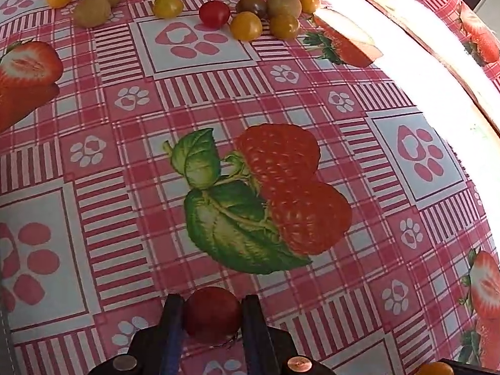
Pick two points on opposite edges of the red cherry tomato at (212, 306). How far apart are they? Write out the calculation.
Physical size ≈ 2.2 cm
Edges: (212, 286), (212, 342)
Apparent size = 342 - 286 = 56 px
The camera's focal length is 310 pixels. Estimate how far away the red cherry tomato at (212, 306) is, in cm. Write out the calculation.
Distance from the camera = focal length × physical size / apparent size = 310 × 2.2 / 56 = 12.2 cm
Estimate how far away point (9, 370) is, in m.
0.097
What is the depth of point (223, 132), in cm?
16.0
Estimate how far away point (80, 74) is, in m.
0.164
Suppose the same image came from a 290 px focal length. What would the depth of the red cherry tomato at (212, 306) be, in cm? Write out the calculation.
Distance from the camera = focal length × physical size / apparent size = 290 × 2.2 / 56 = 11.4 cm
